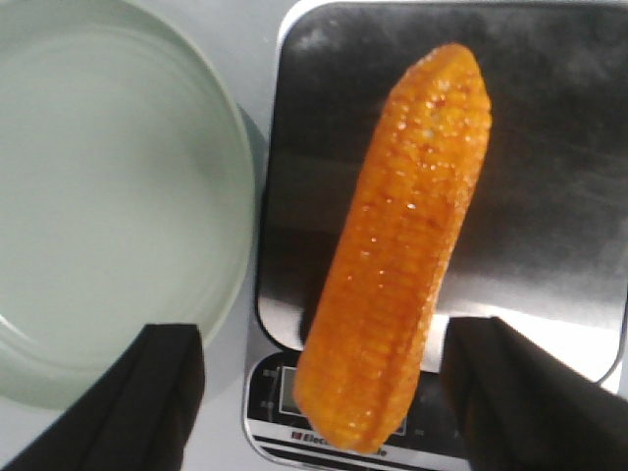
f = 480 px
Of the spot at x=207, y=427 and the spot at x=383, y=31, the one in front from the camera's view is the spot at x=383, y=31.
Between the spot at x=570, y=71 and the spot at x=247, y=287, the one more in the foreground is the spot at x=570, y=71.
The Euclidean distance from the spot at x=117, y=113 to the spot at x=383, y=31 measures 0.134 metres.
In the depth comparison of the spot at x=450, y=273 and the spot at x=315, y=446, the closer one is the spot at x=450, y=273.
